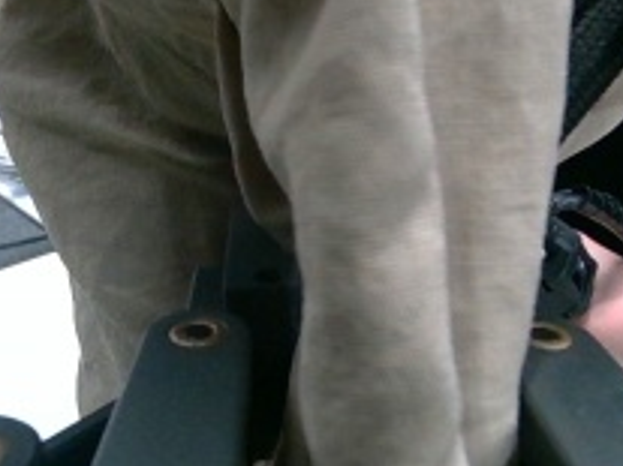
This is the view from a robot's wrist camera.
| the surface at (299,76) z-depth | 61 mm |
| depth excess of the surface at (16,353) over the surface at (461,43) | 405 mm |
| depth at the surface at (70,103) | 110 mm |
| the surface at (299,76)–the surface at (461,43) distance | 16 mm |
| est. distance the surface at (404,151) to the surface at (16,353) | 476 mm |
